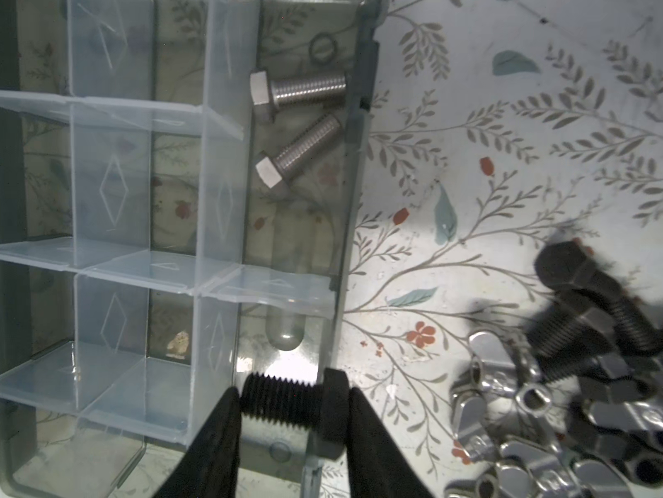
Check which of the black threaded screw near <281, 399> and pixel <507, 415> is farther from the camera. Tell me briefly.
That's pixel <507, 415>.
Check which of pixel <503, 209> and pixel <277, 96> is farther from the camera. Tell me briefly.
That's pixel <503, 209>.
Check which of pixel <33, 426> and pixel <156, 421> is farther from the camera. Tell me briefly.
That's pixel <33, 426>.
